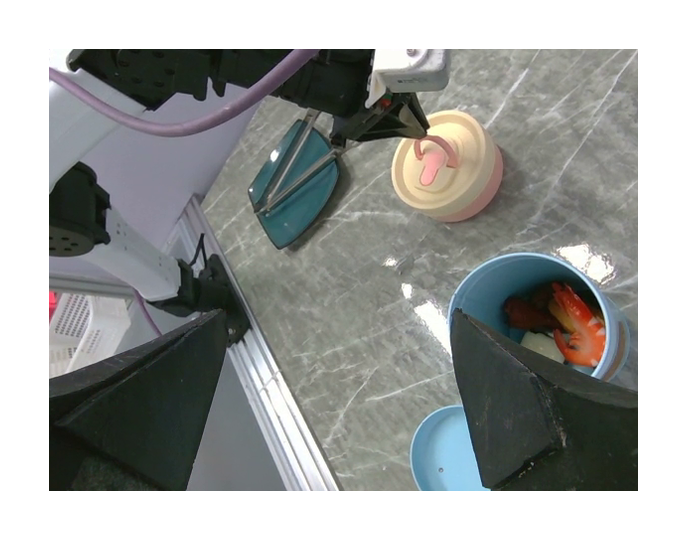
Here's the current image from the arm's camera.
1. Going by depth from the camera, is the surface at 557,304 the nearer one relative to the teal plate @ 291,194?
yes
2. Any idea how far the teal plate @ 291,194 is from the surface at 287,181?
0.028m
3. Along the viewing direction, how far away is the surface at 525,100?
0.446m
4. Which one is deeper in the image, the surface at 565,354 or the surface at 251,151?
the surface at 251,151
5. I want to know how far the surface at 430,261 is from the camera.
0.490m
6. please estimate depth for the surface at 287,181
0.663m
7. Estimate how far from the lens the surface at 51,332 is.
1.161m
